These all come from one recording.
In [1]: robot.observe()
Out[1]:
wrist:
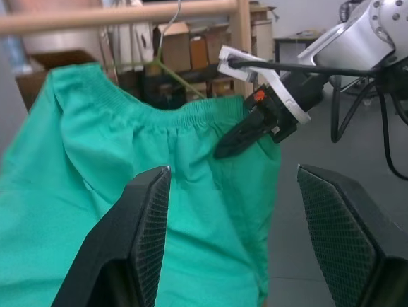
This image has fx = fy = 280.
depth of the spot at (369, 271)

0.062 m

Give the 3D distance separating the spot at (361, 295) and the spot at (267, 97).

0.236 m

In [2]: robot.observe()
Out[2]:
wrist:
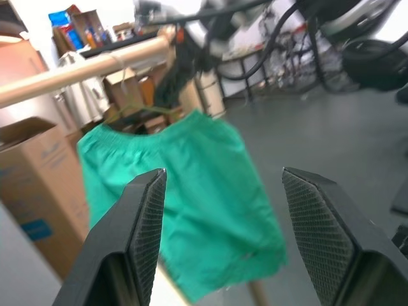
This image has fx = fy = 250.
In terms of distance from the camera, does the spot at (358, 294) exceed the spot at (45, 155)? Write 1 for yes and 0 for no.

0

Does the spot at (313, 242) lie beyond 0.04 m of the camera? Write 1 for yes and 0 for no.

1

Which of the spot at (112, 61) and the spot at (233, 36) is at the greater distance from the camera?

The spot at (112, 61)

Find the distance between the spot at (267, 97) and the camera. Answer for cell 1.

0.281 m

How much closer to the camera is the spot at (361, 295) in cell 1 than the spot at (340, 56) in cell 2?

0.228 m

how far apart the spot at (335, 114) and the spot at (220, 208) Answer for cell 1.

0.168 m

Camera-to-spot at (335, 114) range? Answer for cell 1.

0.269 m

